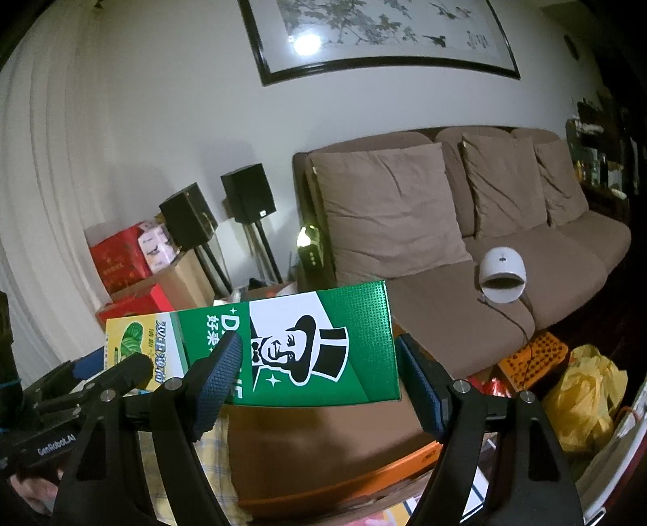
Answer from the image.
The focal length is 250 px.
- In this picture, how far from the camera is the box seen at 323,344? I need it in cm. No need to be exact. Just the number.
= 11
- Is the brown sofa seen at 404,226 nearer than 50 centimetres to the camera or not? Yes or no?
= no
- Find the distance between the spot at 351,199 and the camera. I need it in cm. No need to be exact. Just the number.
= 87
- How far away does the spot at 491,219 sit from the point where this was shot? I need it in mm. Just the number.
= 892
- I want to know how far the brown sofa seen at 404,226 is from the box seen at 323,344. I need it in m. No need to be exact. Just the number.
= 0.83
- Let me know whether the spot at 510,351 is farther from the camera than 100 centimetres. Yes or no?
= no
